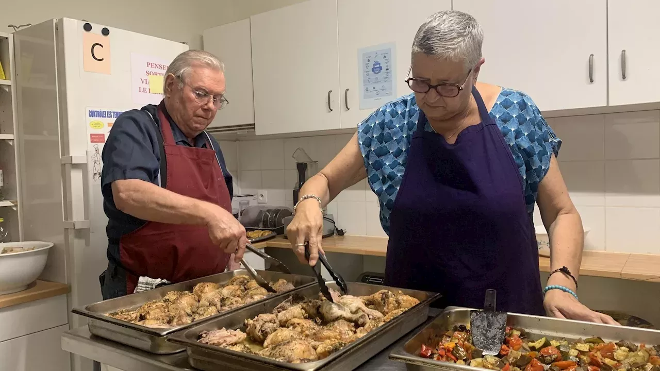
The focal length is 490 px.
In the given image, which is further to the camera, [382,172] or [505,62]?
[505,62]

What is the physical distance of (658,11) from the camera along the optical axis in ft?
6.71

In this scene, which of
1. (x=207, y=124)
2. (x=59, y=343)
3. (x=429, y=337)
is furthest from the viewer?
(x=59, y=343)

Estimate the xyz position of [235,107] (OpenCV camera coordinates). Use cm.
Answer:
(-66, -54, 339)

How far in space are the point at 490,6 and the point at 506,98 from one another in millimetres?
1254

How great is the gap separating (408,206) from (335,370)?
1.89 ft

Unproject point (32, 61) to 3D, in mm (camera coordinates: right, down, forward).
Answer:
(-1440, -602, 2371)

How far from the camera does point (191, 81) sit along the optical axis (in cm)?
177

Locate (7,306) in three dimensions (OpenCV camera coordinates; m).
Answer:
(-1.35, 0.51, 2.06)

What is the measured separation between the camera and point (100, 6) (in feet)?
9.89

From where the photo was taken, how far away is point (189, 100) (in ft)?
5.75

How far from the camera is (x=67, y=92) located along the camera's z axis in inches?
87.6

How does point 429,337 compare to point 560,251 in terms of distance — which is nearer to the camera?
point 429,337

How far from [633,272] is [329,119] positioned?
1.74 meters

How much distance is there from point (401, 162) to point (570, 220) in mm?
474

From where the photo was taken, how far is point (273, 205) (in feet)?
12.2

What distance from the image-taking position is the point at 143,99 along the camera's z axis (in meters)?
2.55

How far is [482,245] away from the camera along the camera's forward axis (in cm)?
127

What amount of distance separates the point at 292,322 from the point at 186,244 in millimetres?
719

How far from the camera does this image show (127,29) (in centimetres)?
318

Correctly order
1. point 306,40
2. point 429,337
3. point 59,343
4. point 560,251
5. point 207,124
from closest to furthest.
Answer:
1. point 429,337
2. point 560,251
3. point 207,124
4. point 59,343
5. point 306,40

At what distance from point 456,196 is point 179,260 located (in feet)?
3.13

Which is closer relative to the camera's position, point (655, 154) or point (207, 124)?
point (207, 124)
